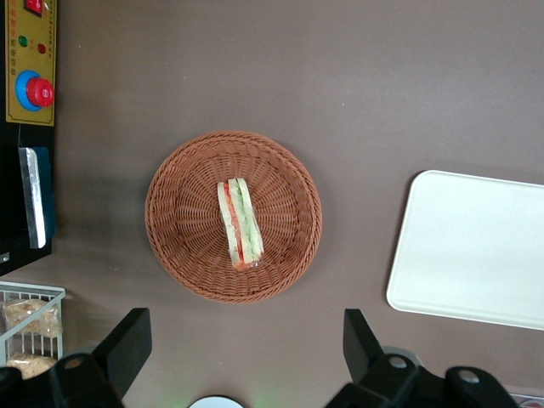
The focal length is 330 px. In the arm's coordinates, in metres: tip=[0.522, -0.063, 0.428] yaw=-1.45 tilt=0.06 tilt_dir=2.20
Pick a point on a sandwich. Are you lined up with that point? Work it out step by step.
Sandwich: pixel (246, 250)
Going straight down, the gripper lands at: (278, 192)
Gap right in the picture: about -0.043 m
Gap up in the picture: about -0.070 m
Picture right, in the arm's axes = (cos(yaw), sin(yaw)) = (cos(-1.45), sin(-1.45)) = (0.121, -0.993)
Picture up, in the arm's axes = (-sin(yaw), cos(yaw)) = (0.993, 0.121)
Move = gap right * picture right + gap up * picture up = -0.043 * (0.121, -0.993) + (-0.070) * (0.993, 0.121) = (-0.075, 0.034) m
Target = tip + move = (0.522, -0.063) + (-0.075, 0.034) = (0.447, -0.029) m
Length of the move = sqrt((-0.075)^2 + 0.034^2) = 0.082 m
Lined up (within 0.02 m)? 0.082 >= 0.02, so no
